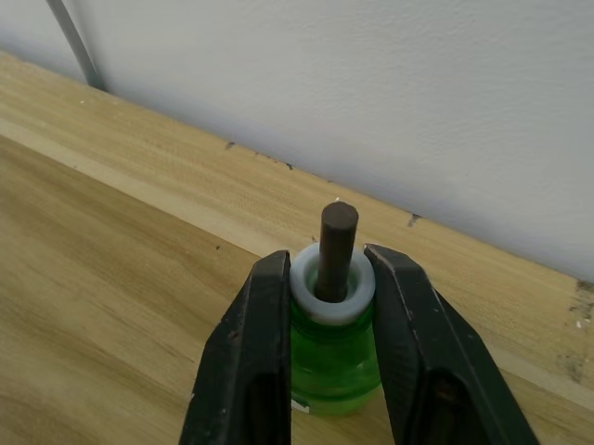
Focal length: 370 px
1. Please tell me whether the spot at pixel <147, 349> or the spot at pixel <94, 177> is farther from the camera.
the spot at pixel <94, 177>
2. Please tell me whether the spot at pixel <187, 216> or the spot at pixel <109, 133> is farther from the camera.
the spot at pixel <109, 133>
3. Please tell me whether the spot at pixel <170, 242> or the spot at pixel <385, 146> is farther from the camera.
the spot at pixel <385, 146>
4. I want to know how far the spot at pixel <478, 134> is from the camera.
about 6.7in
